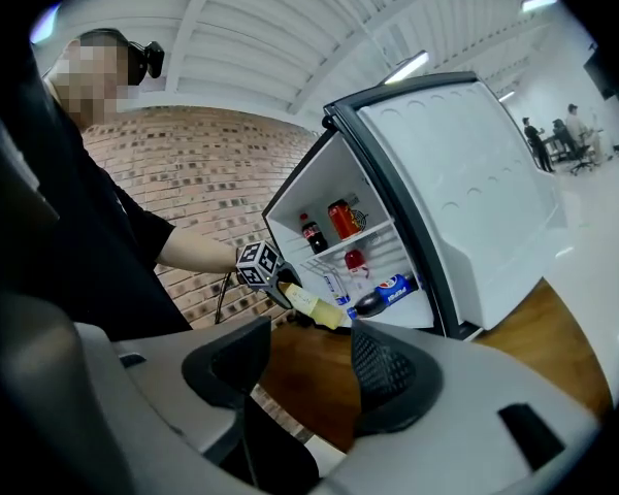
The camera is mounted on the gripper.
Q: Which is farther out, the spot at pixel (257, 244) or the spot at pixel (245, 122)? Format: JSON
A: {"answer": "spot at pixel (245, 122)"}
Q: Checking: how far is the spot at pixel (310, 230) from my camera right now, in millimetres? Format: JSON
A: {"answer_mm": 549}
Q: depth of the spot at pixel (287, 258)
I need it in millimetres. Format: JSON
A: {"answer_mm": 530}
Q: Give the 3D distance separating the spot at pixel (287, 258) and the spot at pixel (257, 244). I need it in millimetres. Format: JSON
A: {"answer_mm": 185}
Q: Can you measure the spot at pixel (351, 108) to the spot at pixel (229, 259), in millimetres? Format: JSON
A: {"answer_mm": 398}
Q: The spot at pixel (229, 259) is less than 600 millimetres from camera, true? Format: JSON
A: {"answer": true}
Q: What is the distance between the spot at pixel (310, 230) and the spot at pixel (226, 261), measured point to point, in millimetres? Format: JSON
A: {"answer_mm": 296}
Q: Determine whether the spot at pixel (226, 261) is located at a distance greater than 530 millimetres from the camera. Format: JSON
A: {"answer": false}
